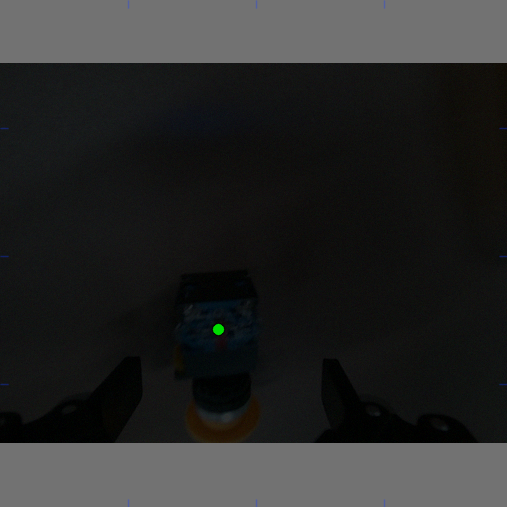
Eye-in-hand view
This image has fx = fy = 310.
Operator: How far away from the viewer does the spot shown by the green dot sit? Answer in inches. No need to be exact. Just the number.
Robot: 5
